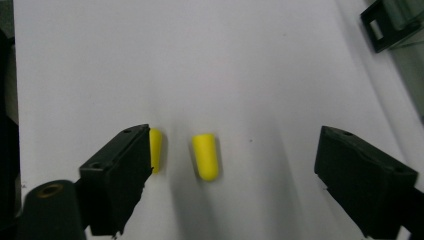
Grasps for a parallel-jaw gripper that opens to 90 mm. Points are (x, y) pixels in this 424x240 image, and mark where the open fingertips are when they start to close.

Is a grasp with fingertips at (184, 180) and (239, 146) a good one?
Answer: Yes

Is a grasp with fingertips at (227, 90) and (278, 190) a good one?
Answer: No

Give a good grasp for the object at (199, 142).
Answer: [[175, 162], [236, 153]]

